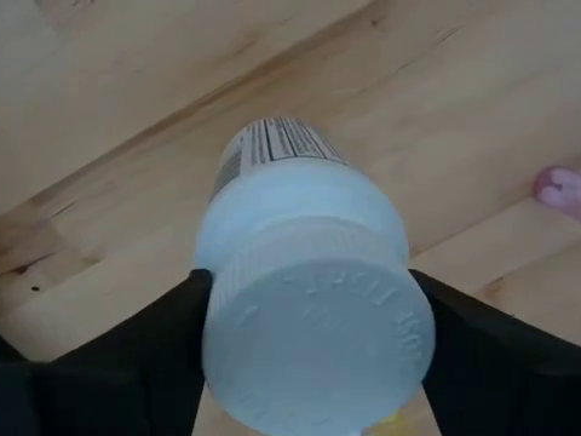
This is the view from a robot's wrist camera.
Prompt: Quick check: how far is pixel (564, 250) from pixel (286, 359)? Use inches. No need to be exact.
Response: 10 in

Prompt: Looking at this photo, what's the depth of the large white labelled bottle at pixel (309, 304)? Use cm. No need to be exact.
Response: 8 cm

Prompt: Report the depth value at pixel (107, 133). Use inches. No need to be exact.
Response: 7 in

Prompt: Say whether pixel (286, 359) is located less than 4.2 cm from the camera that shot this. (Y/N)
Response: N

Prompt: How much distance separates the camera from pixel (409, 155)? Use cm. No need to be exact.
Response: 21 cm

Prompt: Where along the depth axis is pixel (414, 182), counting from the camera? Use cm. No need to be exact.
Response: 22 cm

